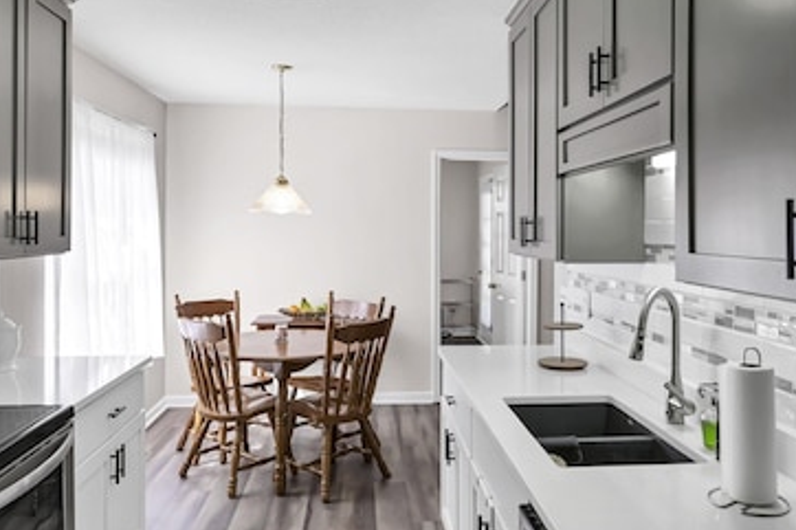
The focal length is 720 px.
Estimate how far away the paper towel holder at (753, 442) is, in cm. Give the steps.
Edges: (747, 347), (767, 517)
Physical span ≈ 33.5 cm
Apparent span = sqrt((767 - 747)^2 + (517 - 347)^2) = 171 px
Depth = focal length * physical span / apparent span = 720 * 33.5 / 171 = 141.1 cm
